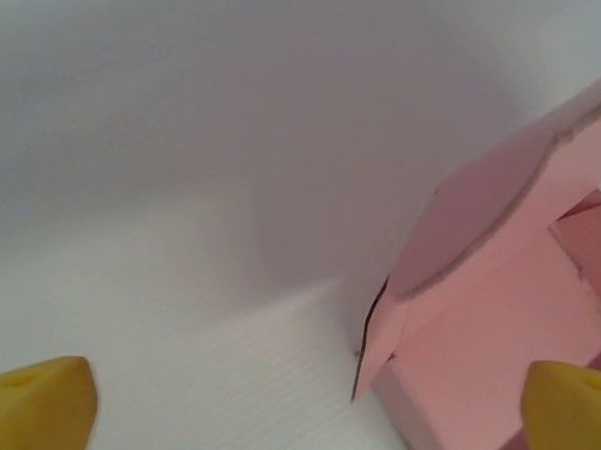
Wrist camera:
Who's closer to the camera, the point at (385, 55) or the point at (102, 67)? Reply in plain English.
the point at (102, 67)
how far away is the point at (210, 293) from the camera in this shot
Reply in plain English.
That's 8.7 in.
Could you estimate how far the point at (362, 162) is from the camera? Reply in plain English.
That's 10.2 in.
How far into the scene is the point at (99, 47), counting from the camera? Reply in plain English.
Depth: 8.9 in.
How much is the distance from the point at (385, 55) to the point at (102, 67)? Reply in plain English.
Straight line: 6.2 in.
